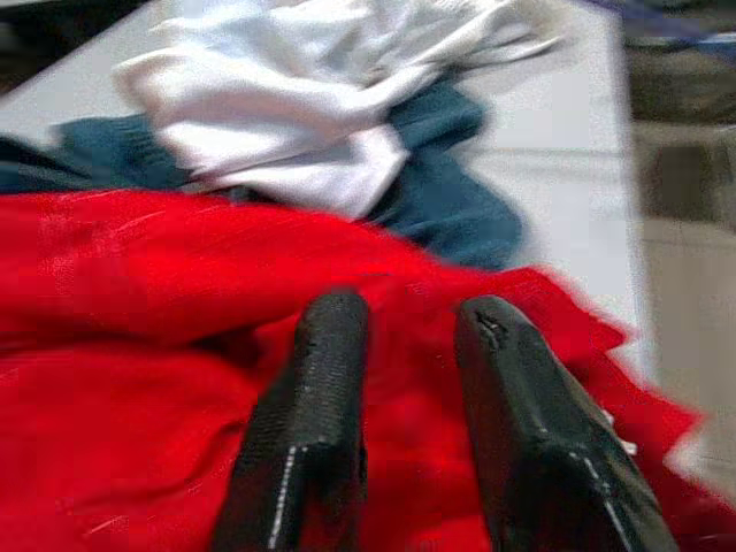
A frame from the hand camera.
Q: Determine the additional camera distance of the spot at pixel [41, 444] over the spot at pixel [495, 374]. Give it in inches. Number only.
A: 2.0
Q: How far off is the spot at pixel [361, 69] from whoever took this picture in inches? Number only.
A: 14.1
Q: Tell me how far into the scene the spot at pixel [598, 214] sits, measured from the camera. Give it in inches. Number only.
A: 10.7
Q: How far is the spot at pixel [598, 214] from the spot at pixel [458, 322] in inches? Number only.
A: 8.5
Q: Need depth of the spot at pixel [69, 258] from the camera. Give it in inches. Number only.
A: 5.6
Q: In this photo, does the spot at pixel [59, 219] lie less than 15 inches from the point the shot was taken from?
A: Yes
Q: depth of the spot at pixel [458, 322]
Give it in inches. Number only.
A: 3.8
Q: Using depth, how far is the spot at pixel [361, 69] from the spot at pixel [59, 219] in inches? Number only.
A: 10.5
